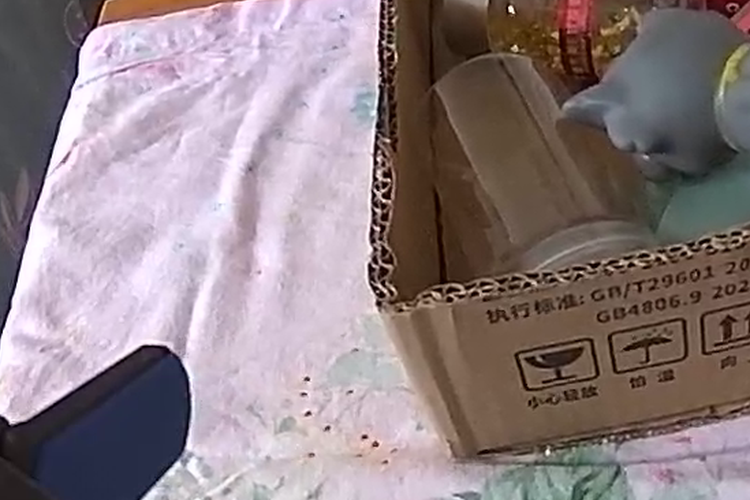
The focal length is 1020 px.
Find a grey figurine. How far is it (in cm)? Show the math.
Location: (694, 94)
Opposite edges: (696, 177), (724, 17)
Apparent span = √((724 - 696)² + (177 - 17)²) = 162 px
True span ≈ 4.8 cm
Distance = focal length · true span / apparent span = 1020 · 4.8 / 162 = 30.2 cm
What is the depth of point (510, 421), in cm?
27.3
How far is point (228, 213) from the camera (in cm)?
38.0
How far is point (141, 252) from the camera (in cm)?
37.1
